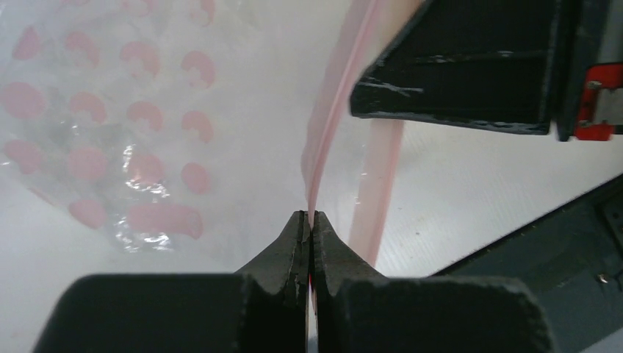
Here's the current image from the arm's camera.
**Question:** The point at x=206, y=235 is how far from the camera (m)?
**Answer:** 0.288 m

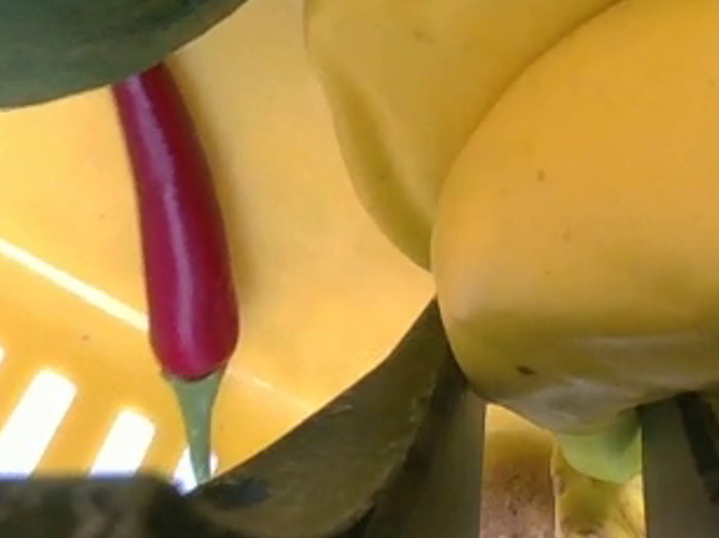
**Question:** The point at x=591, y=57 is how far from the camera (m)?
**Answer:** 0.086 m

